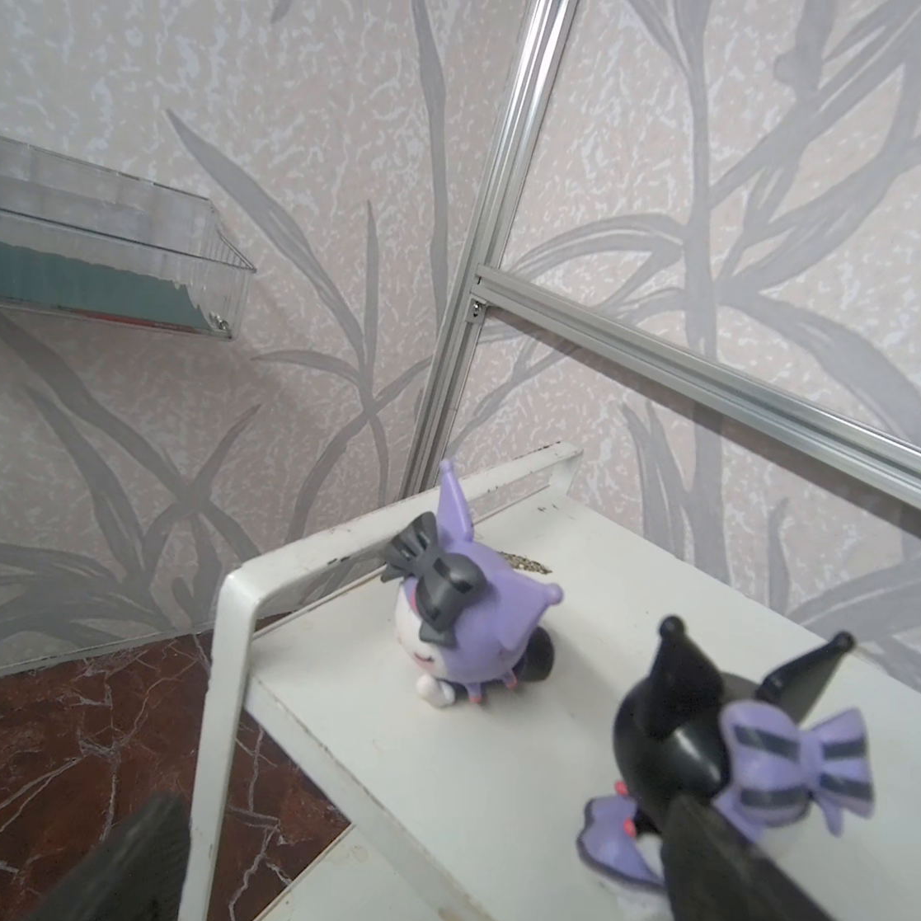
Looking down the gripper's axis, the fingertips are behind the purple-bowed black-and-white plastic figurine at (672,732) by 9 mm.
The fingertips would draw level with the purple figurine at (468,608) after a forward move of 40 mm.
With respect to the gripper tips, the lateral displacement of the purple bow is 59 mm to the right.
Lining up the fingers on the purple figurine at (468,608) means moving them 13 mm to the right and 10 mm up.
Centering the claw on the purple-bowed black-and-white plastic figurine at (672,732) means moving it 47 mm to the right and 7 mm up.
